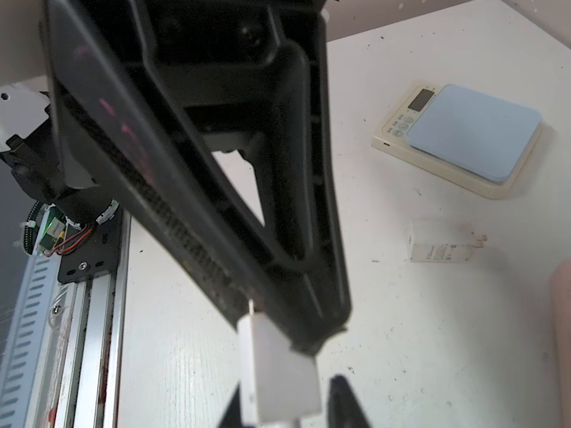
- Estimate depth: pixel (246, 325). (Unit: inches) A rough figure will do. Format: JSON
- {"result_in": 3}
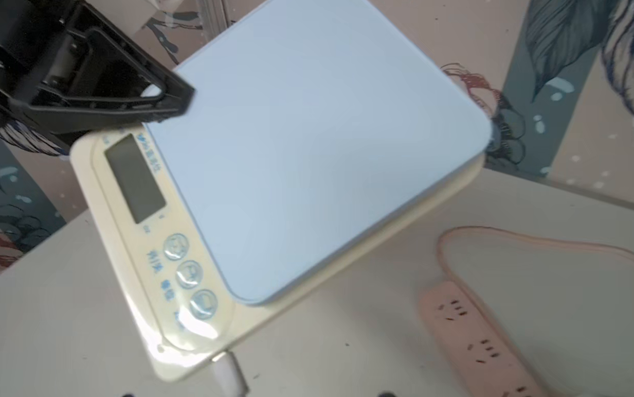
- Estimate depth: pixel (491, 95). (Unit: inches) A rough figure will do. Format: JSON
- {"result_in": 22}
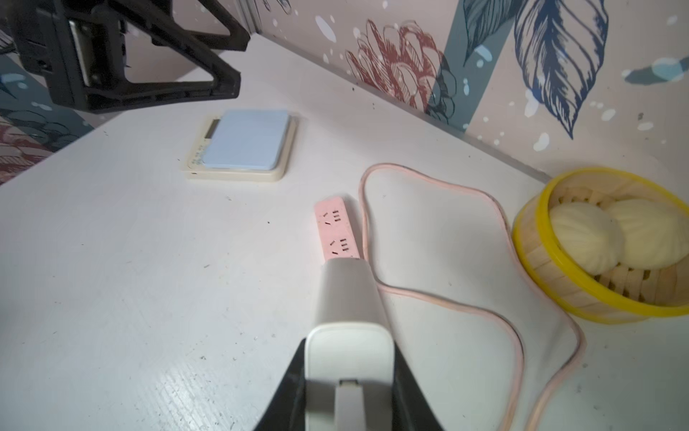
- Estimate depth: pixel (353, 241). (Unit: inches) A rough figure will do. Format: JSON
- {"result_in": 12}
